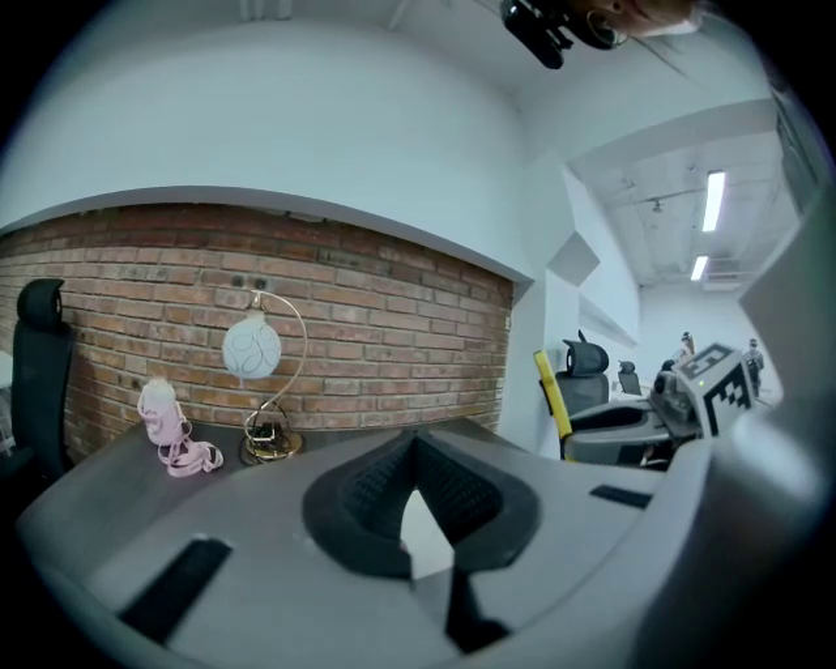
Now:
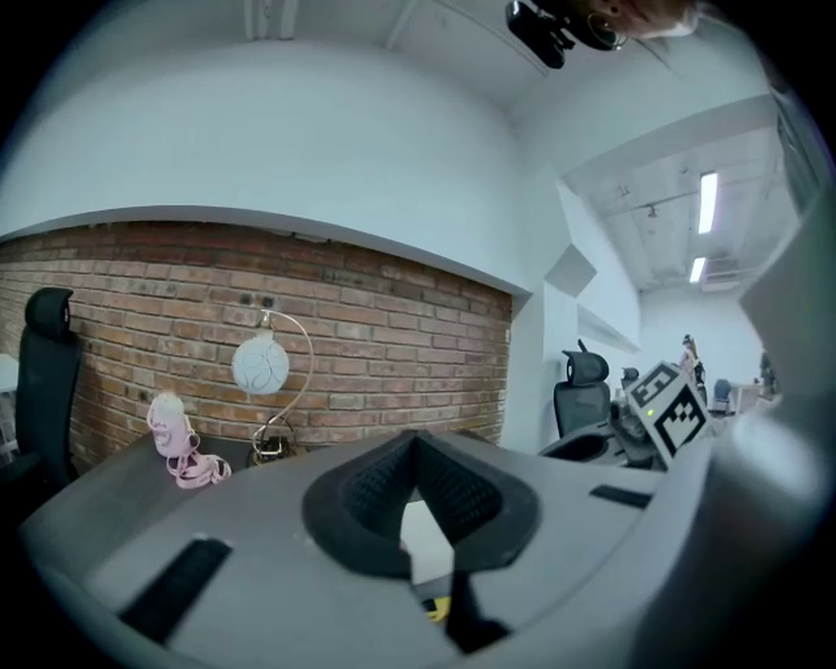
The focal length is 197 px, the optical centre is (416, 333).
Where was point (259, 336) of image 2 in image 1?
[249, 318]
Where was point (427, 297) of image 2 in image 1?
[426, 280]
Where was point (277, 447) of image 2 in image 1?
[270, 433]
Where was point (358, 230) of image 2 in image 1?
[355, 208]
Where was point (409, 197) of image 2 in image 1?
[409, 176]
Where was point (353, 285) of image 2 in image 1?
[349, 266]
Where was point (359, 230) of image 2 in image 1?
[356, 208]
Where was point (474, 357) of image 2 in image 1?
[473, 343]
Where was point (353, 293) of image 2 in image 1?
[349, 274]
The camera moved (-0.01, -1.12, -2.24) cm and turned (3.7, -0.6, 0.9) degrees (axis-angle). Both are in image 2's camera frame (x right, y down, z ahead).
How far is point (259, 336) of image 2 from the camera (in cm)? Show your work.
Same point in image 1: (249, 318)
Lens distortion: too large to triangulate
Depth ≈ 37.8 cm
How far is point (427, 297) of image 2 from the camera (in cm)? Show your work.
Same point in image 1: (426, 280)
Lens distortion: small
Without the rotation = (426, 280) rotated by (-3.7, 0.6, -0.9) degrees = (427, 293)
Disparity in y = 293 - 297 = -4 px, too small to triangulate
Depth ≈ 76.4 cm
